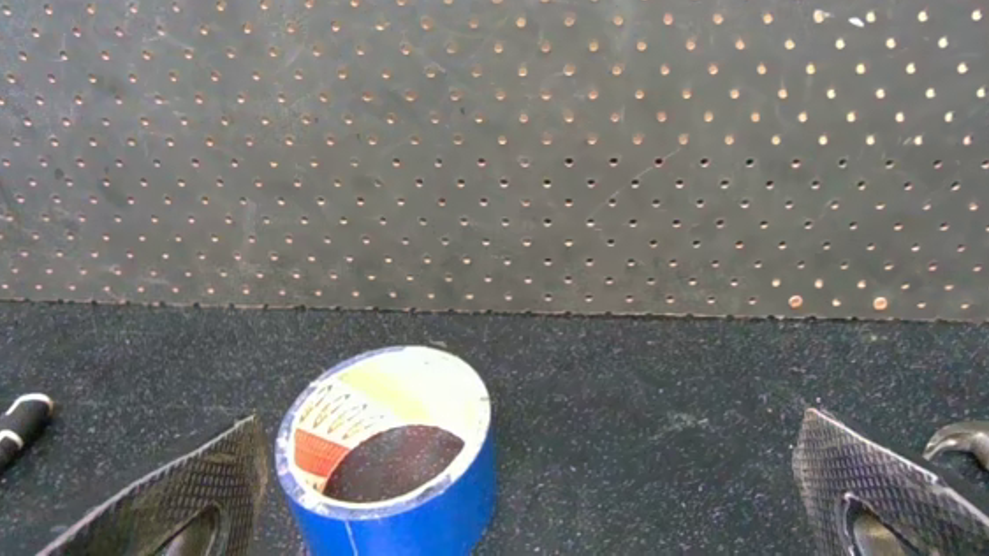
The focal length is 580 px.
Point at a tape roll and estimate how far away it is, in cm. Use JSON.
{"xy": [384, 438], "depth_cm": 29.6}
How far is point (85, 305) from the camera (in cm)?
41.0
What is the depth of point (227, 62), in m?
0.33
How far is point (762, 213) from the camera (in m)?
0.33
